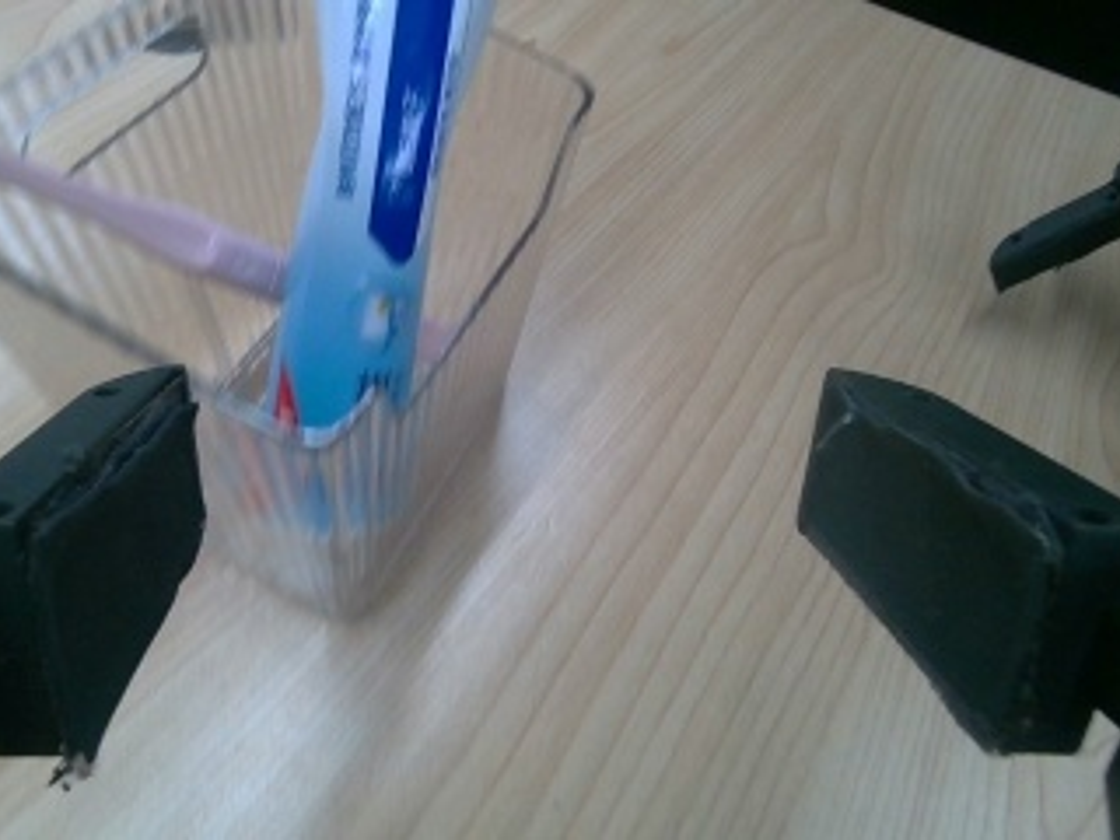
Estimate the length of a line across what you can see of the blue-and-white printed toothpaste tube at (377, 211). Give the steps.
True span ≈ 2.7 cm
Edge pixels: (301, 202), (432, 219)
Span in the image = √((432 − 301)² + (219 − 202)²) = 132 px
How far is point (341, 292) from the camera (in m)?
0.155
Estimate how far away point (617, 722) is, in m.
0.196
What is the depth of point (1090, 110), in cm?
36.0
